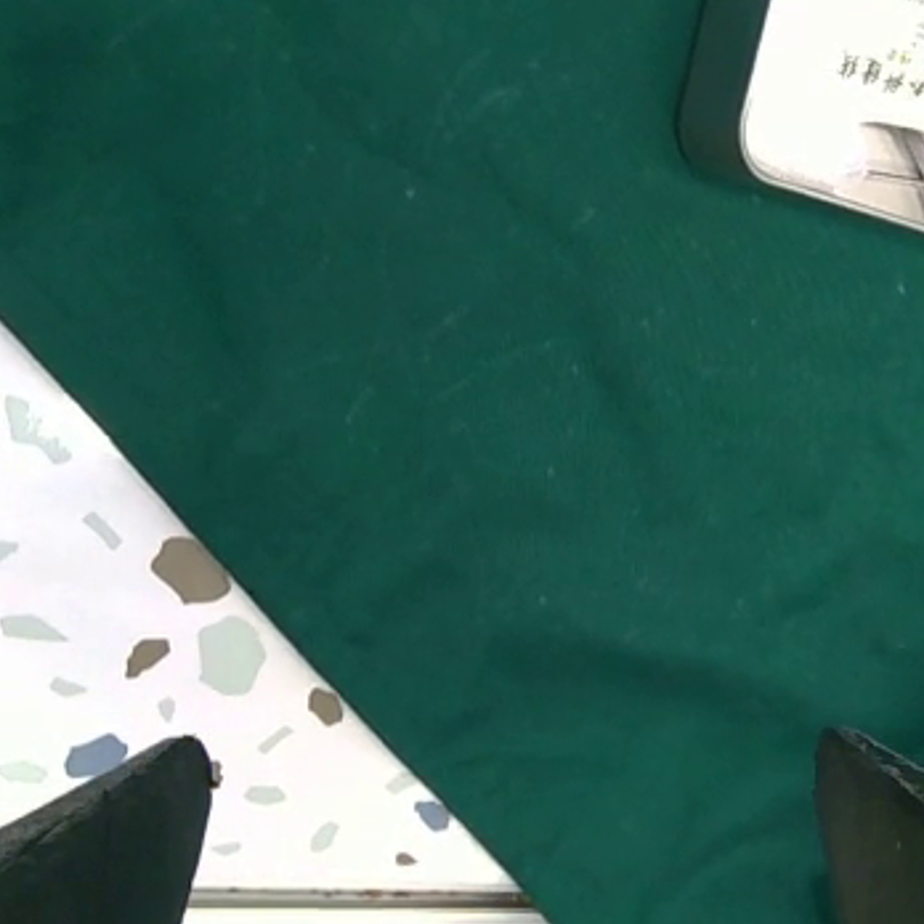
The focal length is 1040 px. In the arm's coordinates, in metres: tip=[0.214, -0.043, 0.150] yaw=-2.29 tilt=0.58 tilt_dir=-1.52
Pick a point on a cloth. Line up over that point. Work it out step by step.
Cloth: pixel (633, 471)
Spot straight below the gripper: (294, 451)
Error right in the picture ~ 0.099 m
Error up in the picture ~ -0.019 m
Picture right, in the arm's axes = (cos(yaw), sin(yaw)) = (cos(-2.29), sin(-2.29)) = (-0.659, -0.752)
Picture up, in the arm's axes = (-sin(yaw), cos(yaw)) = (0.752, -0.659)
Move = error right * picture right + error up * picture up = 0.099 * (-0.659, -0.752) + (-0.019) * (0.752, -0.659) = (-0.080, -0.062) m
New position = tip + move = (0.214, -0.043) + (-0.080, -0.062) = (0.134, -0.105) m
Distance to move = sqrt((-0.080)**2 + (-0.062)**2) = 0.101 m
Lined up before the move (within 0.02 m)? 0.101 >= 0.02, so no
